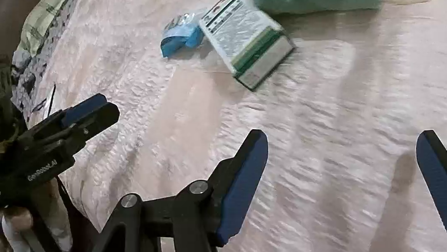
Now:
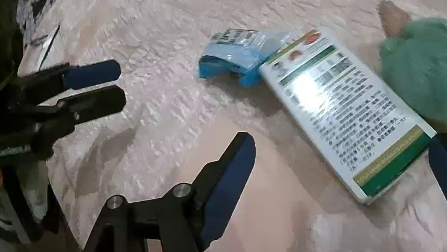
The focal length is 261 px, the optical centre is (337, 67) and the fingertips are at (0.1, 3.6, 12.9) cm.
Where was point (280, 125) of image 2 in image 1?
[210, 58]
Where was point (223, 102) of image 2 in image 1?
[177, 63]
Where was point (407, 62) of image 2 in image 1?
out of view
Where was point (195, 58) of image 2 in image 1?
[158, 47]
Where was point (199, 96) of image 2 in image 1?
[163, 67]
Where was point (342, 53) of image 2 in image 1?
[239, 0]
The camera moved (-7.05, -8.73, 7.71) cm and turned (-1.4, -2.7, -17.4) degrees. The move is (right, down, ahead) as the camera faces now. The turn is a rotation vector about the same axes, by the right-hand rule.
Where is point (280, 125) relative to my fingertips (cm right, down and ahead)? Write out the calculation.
In image 1: (210, 58)
Lens distortion: too large to triangulate
Estimated depth ≈ 16.2 cm
Right of the camera ≈ -3.7 cm
Down from the camera ≈ 3.7 cm
From the fingertips = (right, down, depth) - fingertips = (-3.7, 3.7, 16.2) - (0.1, 3.6, 12.9) = (-3.8, 0.1, 3.3) cm
Between the fingers? no
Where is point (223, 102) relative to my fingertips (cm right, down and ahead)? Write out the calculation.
In image 1: (177, 63)
Lens distortion: too large to triangulate
Estimated depth ≈ 17.8 cm
Right of the camera ≈ -8.5 cm
Down from the camera ≈ 2.6 cm
From the fingertips = (right, down, depth) - fingertips = (-8.5, 2.6, 17.8) - (0.1, 3.6, 12.9) = (-8.6, -1.0, 4.9) cm
Between the fingers? no
